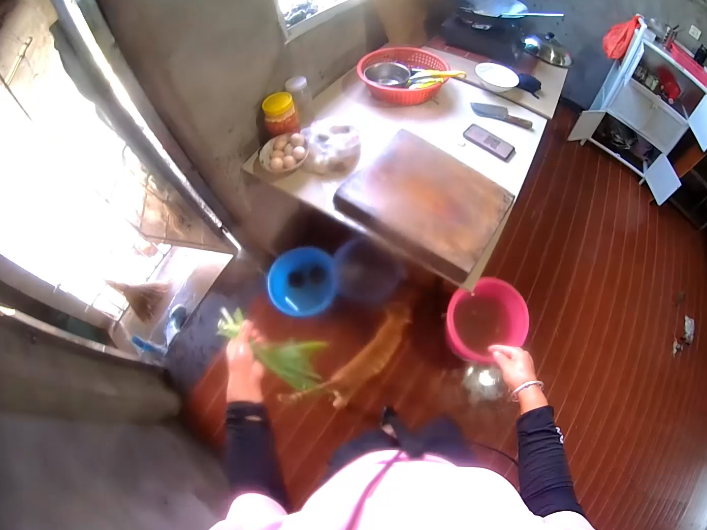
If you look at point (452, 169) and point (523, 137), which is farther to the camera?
point (523, 137)

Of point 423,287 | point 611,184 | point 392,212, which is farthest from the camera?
point 611,184

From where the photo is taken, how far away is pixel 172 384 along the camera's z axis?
1296 millimetres

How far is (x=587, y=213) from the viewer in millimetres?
1532

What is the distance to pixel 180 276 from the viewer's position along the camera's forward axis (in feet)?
6.067

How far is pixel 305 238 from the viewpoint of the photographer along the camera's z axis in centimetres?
146.3

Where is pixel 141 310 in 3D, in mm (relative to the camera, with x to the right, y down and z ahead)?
(-1478, 311, 1782)

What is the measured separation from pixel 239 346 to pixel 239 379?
5.9cm

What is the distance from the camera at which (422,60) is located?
1028 mm

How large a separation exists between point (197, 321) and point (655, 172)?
3125 mm

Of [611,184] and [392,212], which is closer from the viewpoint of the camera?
[392,212]

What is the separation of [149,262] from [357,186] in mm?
1797

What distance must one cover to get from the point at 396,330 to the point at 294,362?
26.50 inches

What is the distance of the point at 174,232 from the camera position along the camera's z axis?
1919 millimetres

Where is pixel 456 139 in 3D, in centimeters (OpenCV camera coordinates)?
(32.0, -39.9, 89.4)

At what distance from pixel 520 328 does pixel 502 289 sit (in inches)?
6.64

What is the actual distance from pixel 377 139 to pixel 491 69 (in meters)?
0.613

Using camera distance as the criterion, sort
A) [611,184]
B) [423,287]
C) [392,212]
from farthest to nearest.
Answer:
[611,184]
[423,287]
[392,212]

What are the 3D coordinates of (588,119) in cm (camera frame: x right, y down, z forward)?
(151.1, -97.1, 144.2)

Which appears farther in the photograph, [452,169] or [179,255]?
[179,255]

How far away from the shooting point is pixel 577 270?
4.572 feet

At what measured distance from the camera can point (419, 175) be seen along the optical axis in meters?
0.787

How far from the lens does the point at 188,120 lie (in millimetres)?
731
